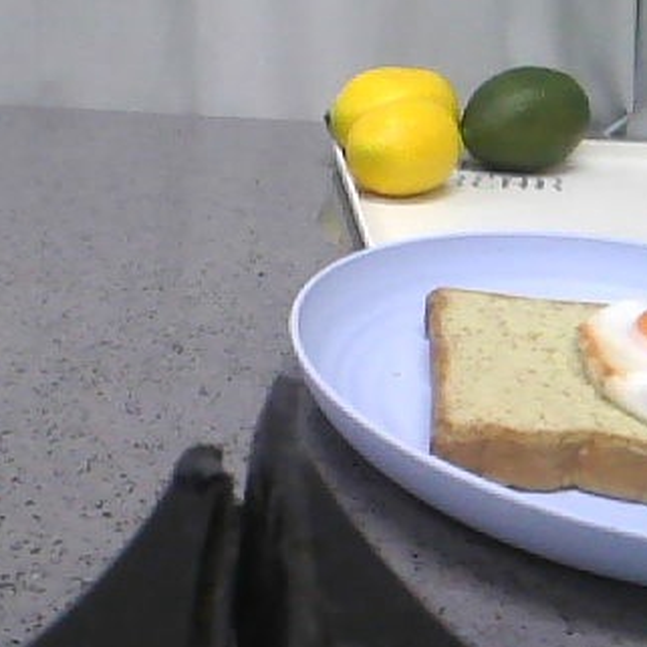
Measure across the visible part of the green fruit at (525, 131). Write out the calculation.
True size ≈ 6.6 cm
Edges: (525, 67), (525, 172)
Size in pixels = 172 - 67 = 105 px
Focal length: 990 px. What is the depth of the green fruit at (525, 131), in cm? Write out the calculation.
Depth = focal length * true size / size in pixels = 990 * 6.6 / 105 = 62.2 cm
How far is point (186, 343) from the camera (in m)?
0.385
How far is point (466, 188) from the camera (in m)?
0.613
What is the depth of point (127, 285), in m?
0.438
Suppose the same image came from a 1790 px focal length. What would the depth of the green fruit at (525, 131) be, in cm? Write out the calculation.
Depth = focal length * true size / size in pixels = 1790 * 6.6 / 105 = 112.5 cm
